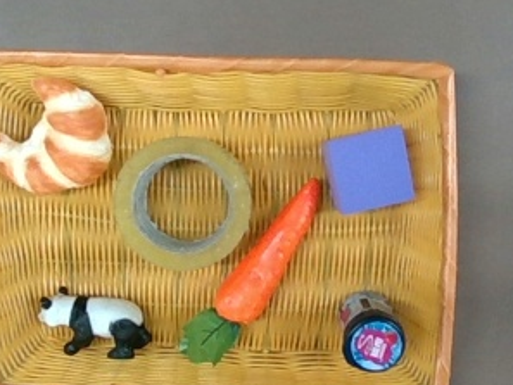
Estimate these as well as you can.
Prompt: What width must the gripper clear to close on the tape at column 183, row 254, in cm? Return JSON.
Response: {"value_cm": 11.1}

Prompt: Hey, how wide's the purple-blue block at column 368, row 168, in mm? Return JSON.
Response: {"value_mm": 64}

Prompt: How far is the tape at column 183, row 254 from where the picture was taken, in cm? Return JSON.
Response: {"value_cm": 55.3}

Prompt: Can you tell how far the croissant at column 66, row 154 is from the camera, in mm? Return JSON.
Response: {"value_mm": 538}

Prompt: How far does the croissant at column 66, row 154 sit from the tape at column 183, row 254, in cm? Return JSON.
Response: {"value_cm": 12.4}

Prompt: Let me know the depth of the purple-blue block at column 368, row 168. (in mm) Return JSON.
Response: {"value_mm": 531}

